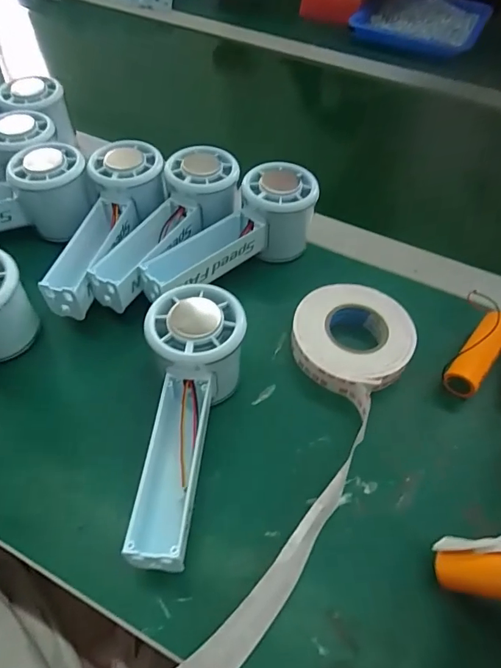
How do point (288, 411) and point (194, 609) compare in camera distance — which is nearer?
point (194, 609)

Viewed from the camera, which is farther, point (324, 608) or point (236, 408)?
point (236, 408)

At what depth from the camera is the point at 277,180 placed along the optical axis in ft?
1.15

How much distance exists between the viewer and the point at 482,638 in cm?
21.6

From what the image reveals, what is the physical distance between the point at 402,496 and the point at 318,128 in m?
0.96

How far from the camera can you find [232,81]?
39.29 inches

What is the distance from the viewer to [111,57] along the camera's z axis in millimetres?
1031

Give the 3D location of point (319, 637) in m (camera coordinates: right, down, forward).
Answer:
(0.033, 0.147, 0.222)

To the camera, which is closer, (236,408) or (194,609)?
(194,609)

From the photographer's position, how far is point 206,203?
34.9 cm

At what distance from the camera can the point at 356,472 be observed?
10.77 inches

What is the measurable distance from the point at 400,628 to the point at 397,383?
0.14 metres

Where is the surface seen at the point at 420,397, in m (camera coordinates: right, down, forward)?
(0.114, 0.042, 0.307)

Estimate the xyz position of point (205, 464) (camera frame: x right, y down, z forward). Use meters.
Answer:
(-0.027, 0.078, 0.273)

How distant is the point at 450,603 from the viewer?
0.750ft

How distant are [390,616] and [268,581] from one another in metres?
0.06

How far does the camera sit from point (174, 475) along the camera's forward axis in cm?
24.6

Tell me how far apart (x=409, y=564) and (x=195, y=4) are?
34.12 inches

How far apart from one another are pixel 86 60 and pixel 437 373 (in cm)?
112.0

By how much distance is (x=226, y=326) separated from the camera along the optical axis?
266 millimetres

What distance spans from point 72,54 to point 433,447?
1.18 metres

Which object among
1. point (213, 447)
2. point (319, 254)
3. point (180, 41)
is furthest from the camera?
point (180, 41)

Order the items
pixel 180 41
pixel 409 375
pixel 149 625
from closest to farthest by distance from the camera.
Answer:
pixel 149 625 < pixel 409 375 < pixel 180 41
